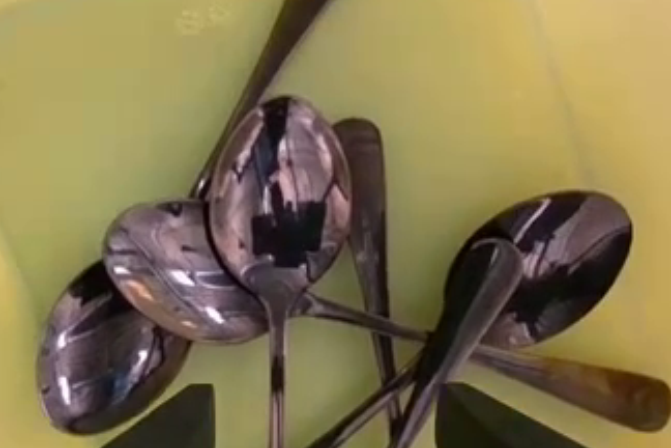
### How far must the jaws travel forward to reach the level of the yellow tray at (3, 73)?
Looks like 4.0 in.

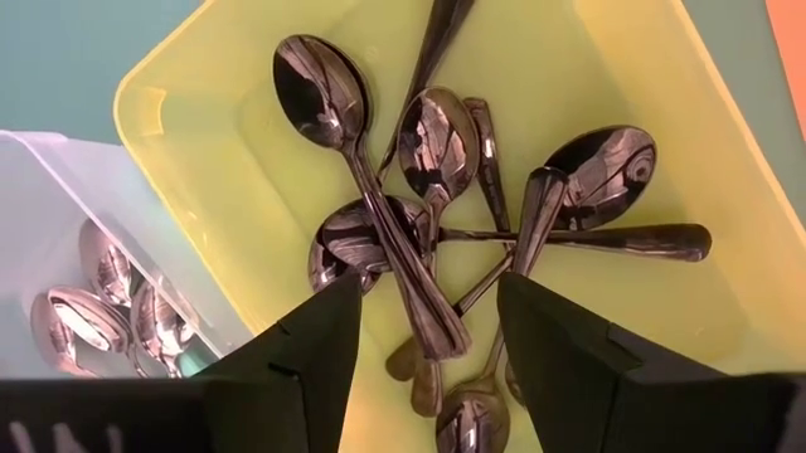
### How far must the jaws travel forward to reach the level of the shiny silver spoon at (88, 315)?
Looks like 4.5 in.

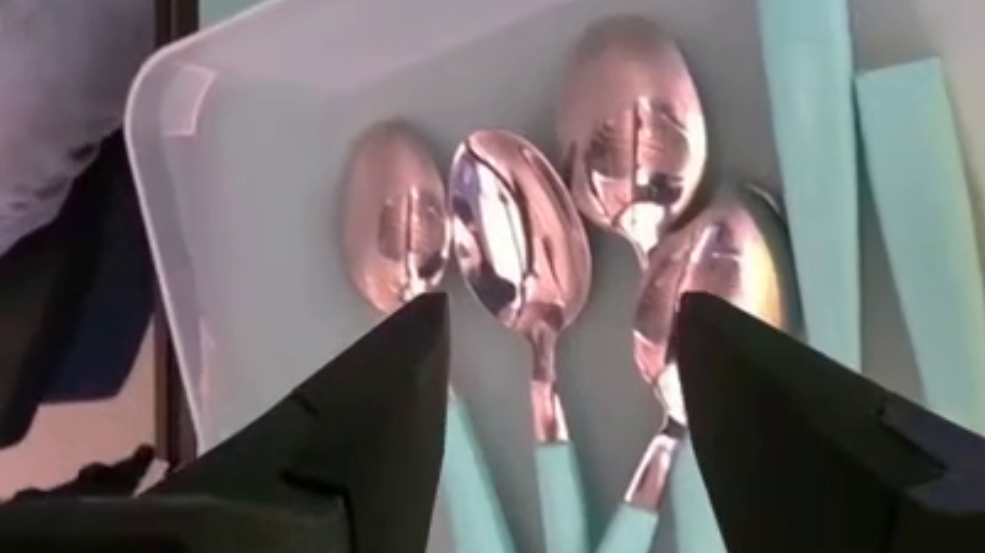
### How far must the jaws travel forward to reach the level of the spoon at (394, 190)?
Looks like 4.7 in.

